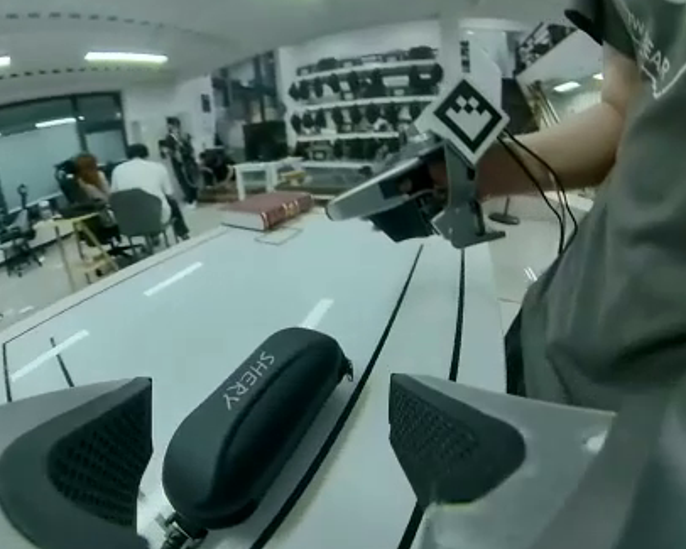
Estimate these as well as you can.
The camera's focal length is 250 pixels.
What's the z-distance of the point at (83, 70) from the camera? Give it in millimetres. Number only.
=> 2012
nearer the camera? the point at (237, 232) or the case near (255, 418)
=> case near (255, 418)
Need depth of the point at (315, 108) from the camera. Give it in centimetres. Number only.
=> 300.8
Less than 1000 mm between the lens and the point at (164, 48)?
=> No.
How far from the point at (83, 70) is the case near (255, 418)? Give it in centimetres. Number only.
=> 572.0
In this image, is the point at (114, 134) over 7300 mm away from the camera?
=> No.
